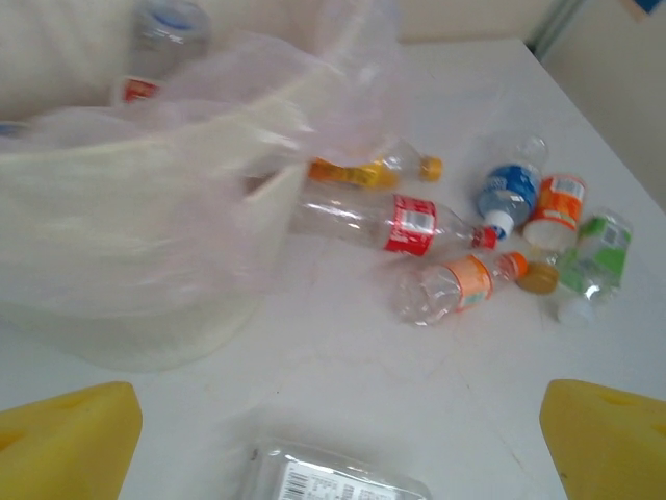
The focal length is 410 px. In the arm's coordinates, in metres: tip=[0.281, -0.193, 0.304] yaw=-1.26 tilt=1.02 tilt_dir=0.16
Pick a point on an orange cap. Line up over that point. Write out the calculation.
Orange cap: pixel (431, 166)
Where the gripper would land: (261, 469)
Offset right in the picture ~ 0.171 m
Offset up in the picture ~ 0.319 m
Picture right, in the arm's axes = (cos(yaw), sin(yaw)) = (cos(-1.26), sin(-1.26)) = (0.306, -0.952)
Picture up, in the arm's axes = (-sin(yaw), cos(yaw)) = (0.952, 0.306)
Move = offset right * picture right + offset up * picture up = 0.171 * (0.306, -0.952) + 0.319 * (0.952, 0.306) = (0.356, -0.065) m
New position = tip + move = (0.281, -0.193) + (0.356, -0.065) = (0.637, -0.258) m
Length of the move = sqrt(0.356**2 + (-0.065)**2) = 0.362 m
Already lined up (within 0.02 m)? 0.362 >= 0.02, so no
